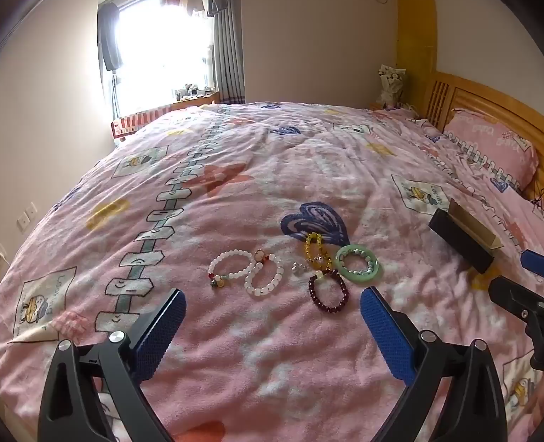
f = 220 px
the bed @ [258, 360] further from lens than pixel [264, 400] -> yes
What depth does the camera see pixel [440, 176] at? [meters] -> 0.558 meters
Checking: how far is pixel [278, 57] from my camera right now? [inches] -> 60.8 inches
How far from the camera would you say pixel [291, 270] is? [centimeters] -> 31.3 centimeters
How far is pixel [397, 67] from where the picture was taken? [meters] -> 1.481 meters
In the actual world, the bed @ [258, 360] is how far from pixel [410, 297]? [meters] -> 0.230 meters
